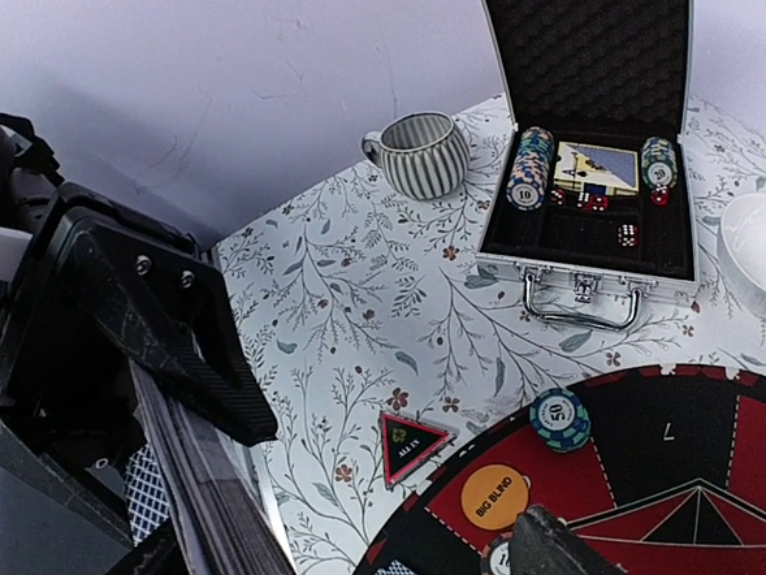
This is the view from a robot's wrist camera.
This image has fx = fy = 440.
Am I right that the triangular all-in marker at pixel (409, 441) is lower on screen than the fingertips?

no

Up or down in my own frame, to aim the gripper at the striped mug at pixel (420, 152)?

up

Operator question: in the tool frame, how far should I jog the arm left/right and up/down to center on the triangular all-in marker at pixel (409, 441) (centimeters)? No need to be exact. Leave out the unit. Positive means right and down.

[4, 15]

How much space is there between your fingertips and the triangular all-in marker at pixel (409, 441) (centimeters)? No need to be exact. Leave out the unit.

26

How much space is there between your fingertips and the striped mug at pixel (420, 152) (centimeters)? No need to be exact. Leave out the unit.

41

